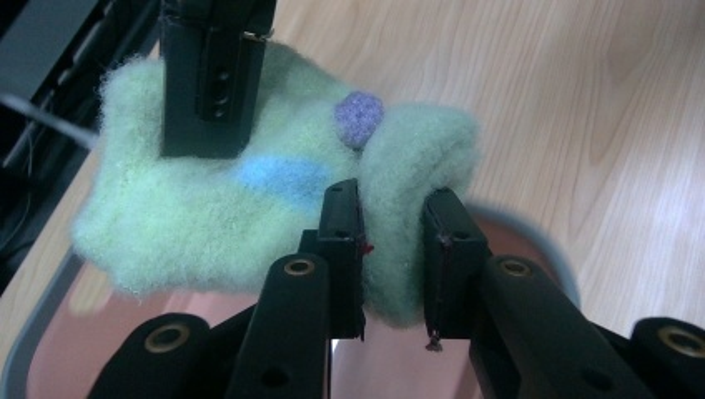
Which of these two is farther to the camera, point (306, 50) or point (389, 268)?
point (306, 50)

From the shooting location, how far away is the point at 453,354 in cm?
20.5

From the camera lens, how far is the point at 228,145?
96mm

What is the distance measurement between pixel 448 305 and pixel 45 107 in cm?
209.7

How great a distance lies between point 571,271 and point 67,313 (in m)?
0.31

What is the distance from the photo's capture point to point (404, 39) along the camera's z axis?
30.3 centimetres

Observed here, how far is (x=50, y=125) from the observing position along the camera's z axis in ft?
4.28

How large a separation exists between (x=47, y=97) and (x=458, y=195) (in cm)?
207.0

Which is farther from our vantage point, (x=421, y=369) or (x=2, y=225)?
(x=2, y=225)

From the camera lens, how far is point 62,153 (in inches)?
59.76

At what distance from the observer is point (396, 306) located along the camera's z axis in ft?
0.29

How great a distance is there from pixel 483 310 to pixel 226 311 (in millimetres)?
237

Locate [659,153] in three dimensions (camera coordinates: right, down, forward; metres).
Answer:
(0.178, -0.027, 0.207)

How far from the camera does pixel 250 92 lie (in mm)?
96

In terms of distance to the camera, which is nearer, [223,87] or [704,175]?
[223,87]

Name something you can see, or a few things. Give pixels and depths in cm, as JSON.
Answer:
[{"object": "glove", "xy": [250, 200], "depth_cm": 8.8}]

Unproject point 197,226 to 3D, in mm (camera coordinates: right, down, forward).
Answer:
(-39, 7, 90)

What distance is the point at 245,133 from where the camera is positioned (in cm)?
9.2
